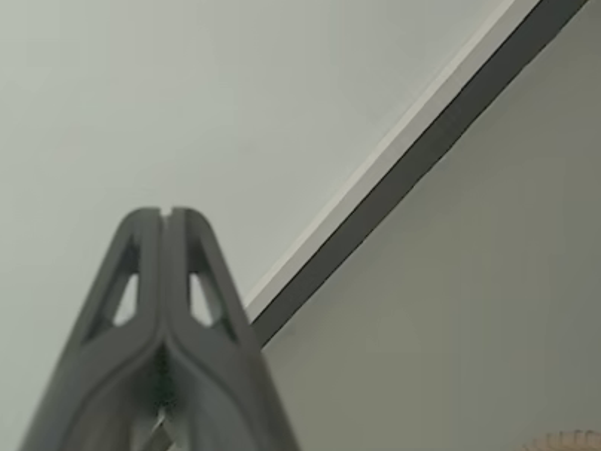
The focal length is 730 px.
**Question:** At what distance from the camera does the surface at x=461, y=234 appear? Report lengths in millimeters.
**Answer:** That's 779mm.

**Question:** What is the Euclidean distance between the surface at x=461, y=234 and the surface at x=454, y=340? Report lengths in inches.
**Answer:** ~4.4in

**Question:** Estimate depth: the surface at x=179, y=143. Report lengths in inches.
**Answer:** The camera is 29.8in from the surface at x=179, y=143.

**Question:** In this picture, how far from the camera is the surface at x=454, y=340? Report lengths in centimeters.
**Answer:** Approximately 73.3cm.

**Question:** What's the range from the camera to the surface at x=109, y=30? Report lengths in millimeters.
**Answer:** Estimated at 666mm.

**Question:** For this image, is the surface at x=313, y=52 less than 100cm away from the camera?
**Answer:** yep

